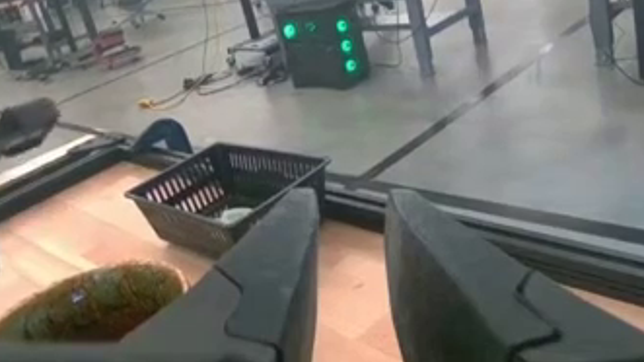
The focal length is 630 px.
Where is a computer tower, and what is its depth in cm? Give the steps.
Position in the image: (318, 30)
Edges: (313, 6), (333, 88)
Apparent size = √((333 - 313)² + (88 - 6)²) = 84 px
Physical size ≈ 51.6 cm
Distance from the camera = focal length × physical size / apparent size = 630 × 51.6 / 84 = 387.0 cm
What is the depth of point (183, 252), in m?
0.536
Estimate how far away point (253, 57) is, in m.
4.713
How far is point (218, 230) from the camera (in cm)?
46.7
